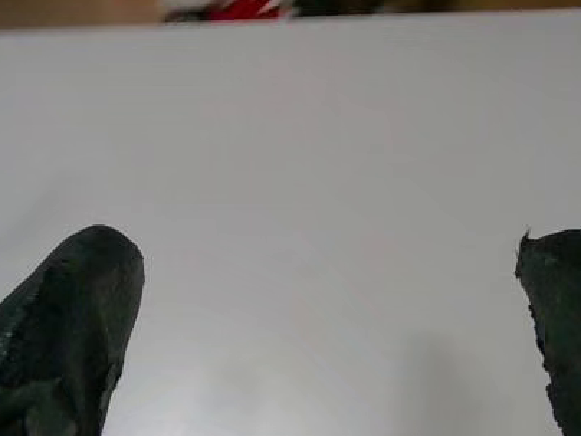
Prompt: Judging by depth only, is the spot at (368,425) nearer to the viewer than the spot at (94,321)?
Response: Nope

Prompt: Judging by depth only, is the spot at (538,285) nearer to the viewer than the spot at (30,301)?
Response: Nope

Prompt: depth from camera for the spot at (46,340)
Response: Approx. 6.9 cm

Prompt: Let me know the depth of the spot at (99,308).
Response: Approx. 8.3 cm

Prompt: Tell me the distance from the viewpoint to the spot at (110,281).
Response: Approx. 8.8 cm

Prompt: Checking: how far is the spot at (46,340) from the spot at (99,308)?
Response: Approx. 1.4 cm

